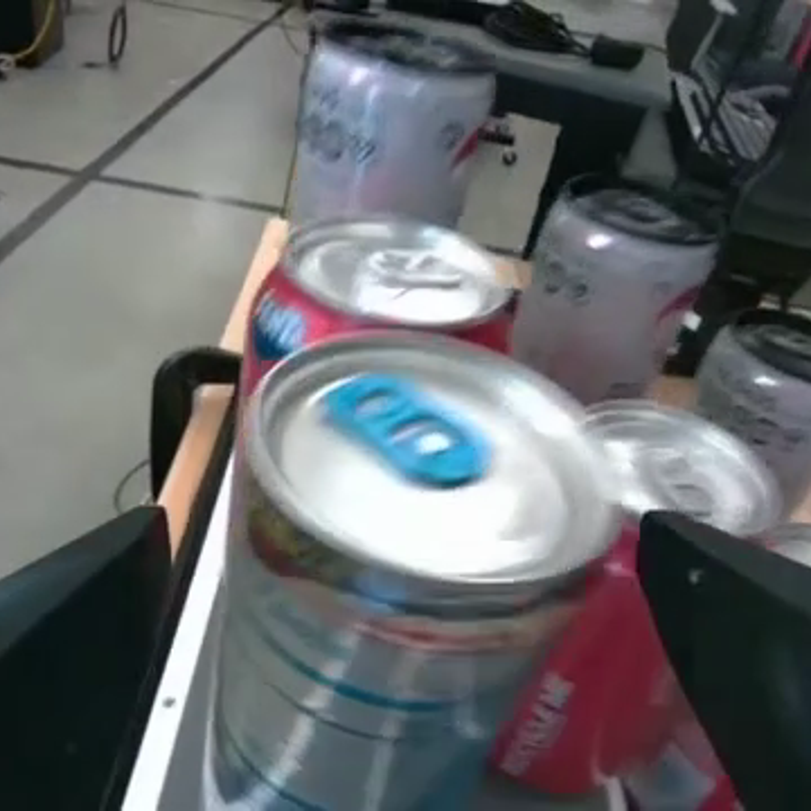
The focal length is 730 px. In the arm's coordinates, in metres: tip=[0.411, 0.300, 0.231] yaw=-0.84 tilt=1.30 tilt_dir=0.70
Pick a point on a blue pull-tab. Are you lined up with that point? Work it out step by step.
Blue pull-tab: at (426, 442)
Spot straight below the gripper: (406, 539)
Error right in the picture ~ 0.001 m
Error up in the picture ~ 0.001 m
Picture right, in the arm's axes = (cos(yaw), sin(yaw)) = (cos(-0.84), sin(-0.84)) = (0.667, -0.745)
Picture up, in the arm's axes = (-sin(yaw), cos(yaw)) = (0.745, 0.667)
Move = error right * picture right + error up * picture up = 0.001 * (0.667, -0.745) + 0.001 * (0.745, 0.667) = (0.001, 0.000) m
Goal = tip + move = (0.411, 0.300) + (0.001, 0.000) = (0.412, 0.300) m
Distance to move = sqrt(0.001**2 + 0.000**2) = 0.001 m
Lined up (within 0.02 m)? 0.001 < 0.02, so yes
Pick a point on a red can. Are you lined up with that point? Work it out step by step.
Red can: at (375, 271)
Spot straight below the gripper: (406, 539)
Error right in the picture ~ -0.003 m
Error up in the picture ~ 0.075 m
Picture right, in the arm's axes = (cos(yaw), sin(yaw)) = (cos(-0.84), sin(-0.84)) = (0.667, -0.745)
Picture up, in the arm's axes = (-sin(yaw), cos(yaw)) = (0.745, 0.667)
Move = error right * picture right + error up * picture up = -0.003 * (0.667, -0.745) + 0.075 * (0.745, 0.667) = (0.054, 0.052) m
Goal = tip + move = (0.411, 0.300) + (0.054, 0.052) = (0.465, 0.352) m
Distance to move = sqrt(0.054**2 + 0.052**2) = 0.075 m
Lined up (within 0.02 m)? 0.075 >= 0.02, so no
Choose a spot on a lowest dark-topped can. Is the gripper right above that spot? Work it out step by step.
Lowest dark-topped can: at (787, 381)
Spot straight below the gripper: (406, 539)
Error right in the picture ~ 0.149 m
Error up in the picture ~ 0.132 m
Picture right, in the arm's axes = (cos(yaw), sin(yaw)) = (cos(-0.84), sin(-0.84)) = (0.667, -0.745)
Picture up, in the arm's axes = (-sin(yaw), cos(yaw)) = (0.745, 0.667)
Move = error right * picture right + error up * picture up = 0.149 * (0.667, -0.745) + 0.132 * (0.745, 0.667) = (0.198, -0.023) m
Goal = tip + move = (0.411, 0.300) + (0.198, -0.023) = (0.609, 0.277) m
Distance to move = sqrt(0.198**2 + (-0.023)**2) = 0.199 m
Lined up (within 0.02 m)? 0.199 >= 0.02, so no
